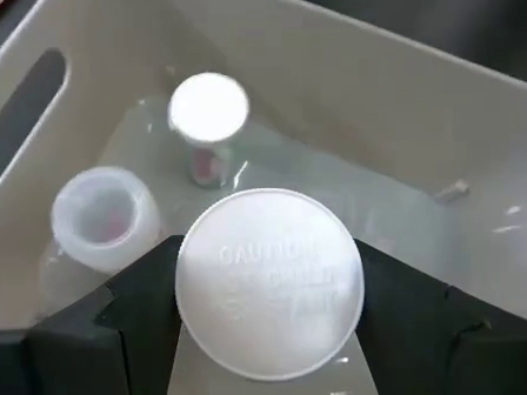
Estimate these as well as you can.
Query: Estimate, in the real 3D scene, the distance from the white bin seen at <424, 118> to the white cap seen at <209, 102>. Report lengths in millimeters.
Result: Estimated: 79 mm.
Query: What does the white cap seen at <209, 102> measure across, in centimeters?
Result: 2.7 cm wide.
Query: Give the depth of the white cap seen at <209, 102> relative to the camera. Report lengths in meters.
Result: Roughly 0.131 m.
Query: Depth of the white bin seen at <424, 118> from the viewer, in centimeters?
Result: Depth: 14.0 cm.
